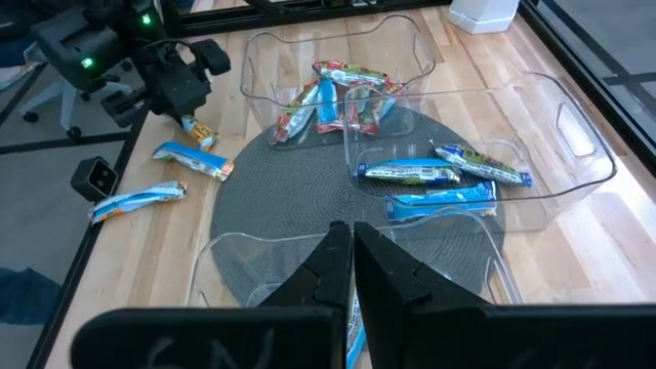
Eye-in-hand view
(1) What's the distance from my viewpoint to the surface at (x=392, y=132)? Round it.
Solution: 51 cm
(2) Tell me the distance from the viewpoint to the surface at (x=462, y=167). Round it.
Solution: 43 cm
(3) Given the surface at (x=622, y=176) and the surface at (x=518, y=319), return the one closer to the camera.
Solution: the surface at (x=518, y=319)
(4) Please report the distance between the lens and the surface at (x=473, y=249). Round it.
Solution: 38 cm
